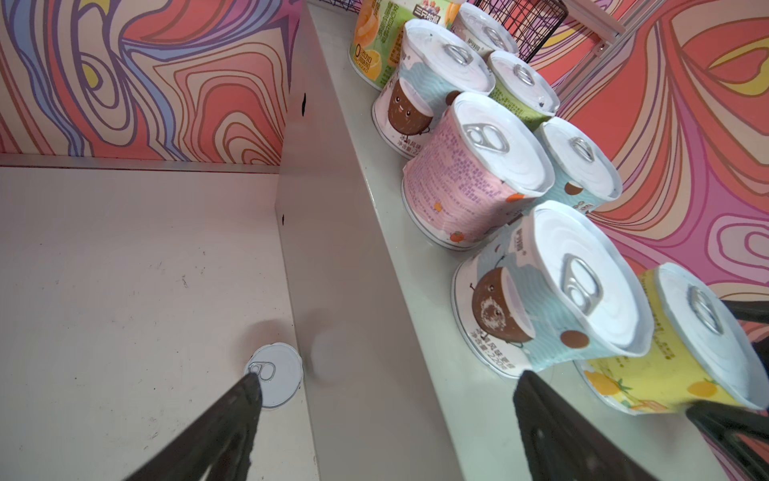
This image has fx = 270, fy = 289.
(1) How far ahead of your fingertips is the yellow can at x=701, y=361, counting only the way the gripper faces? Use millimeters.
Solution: 29 mm.
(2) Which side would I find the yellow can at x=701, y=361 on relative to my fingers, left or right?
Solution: Right.
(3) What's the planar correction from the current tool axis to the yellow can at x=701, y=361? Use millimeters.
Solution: 156 mm right; 24 mm down.
